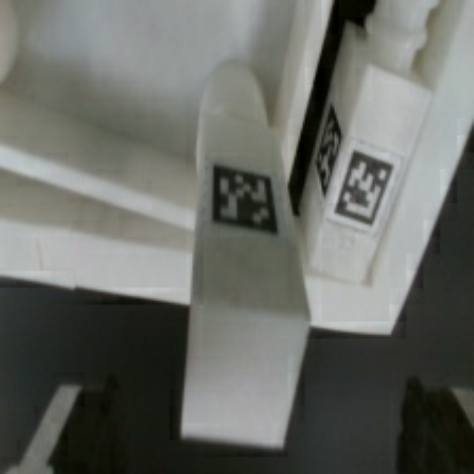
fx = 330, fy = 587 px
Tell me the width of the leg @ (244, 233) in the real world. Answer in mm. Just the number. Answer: 31
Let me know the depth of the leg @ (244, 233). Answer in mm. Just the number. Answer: 98
